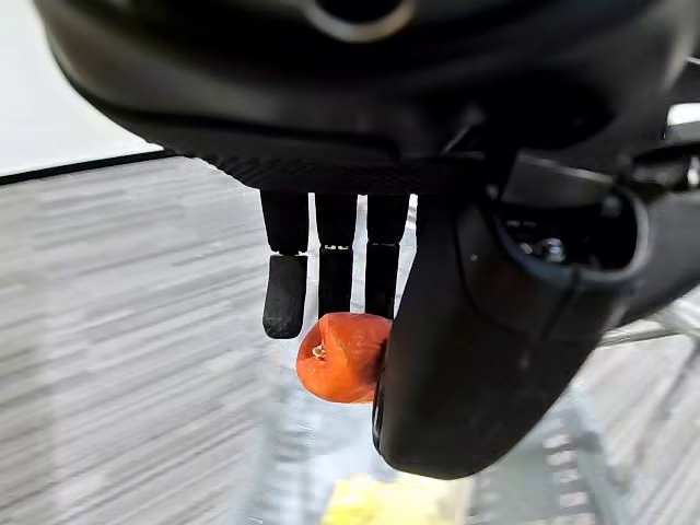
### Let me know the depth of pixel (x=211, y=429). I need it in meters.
About 0.685 metres

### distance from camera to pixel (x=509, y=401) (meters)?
About 0.062 metres

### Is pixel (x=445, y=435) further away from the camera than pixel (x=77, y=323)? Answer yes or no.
No

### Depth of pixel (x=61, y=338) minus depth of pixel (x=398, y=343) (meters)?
About 0.724 metres

